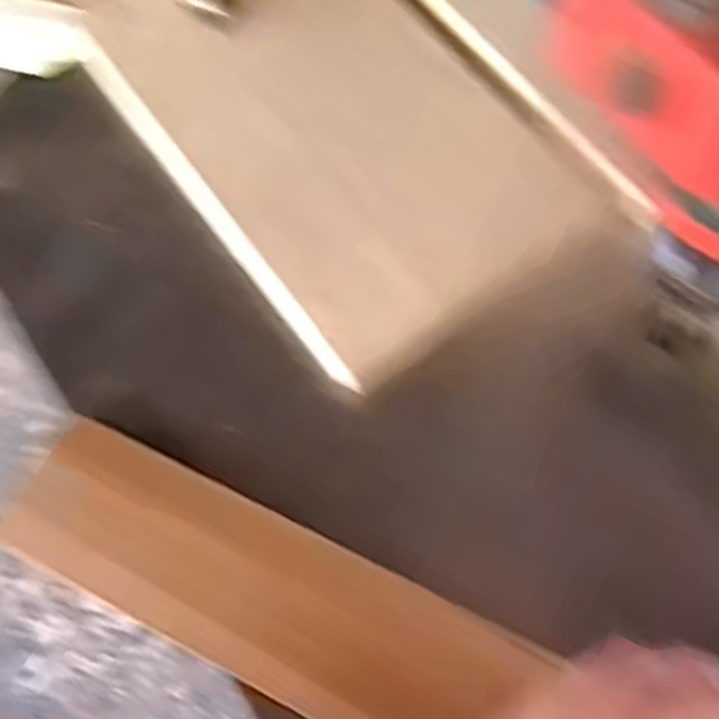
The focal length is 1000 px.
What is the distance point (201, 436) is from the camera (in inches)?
22.74

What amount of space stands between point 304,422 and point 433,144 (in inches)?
7.48

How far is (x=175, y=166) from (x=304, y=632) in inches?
11.80

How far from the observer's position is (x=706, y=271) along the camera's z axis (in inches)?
17.75

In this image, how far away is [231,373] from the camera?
1.927 ft

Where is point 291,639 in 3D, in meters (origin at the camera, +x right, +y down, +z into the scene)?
(-0.031, 0.128, 0.465)

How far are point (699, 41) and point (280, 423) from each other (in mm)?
374

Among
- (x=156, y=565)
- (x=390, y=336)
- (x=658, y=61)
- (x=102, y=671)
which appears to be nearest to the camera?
(x=658, y=61)

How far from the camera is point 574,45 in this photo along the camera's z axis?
0.932 feet

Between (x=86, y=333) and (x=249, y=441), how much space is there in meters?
0.12

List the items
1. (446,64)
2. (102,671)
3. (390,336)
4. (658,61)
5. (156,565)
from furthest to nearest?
(102,671), (446,64), (390,336), (156,565), (658,61)

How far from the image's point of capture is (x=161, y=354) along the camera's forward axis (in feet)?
1.93

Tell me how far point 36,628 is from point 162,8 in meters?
1.06

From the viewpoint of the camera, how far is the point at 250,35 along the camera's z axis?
647 millimetres

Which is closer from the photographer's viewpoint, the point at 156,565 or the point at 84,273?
the point at 156,565

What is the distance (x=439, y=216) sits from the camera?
0.59m

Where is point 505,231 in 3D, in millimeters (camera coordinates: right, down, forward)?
(85, -75, 580)

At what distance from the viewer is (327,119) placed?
62.8 centimetres

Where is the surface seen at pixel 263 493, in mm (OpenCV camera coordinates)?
(-55, 77, 578)

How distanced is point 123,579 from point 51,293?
20.3 cm

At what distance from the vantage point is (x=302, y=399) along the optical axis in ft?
1.91

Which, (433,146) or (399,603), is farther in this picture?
(433,146)

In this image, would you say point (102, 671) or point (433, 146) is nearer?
point (433, 146)
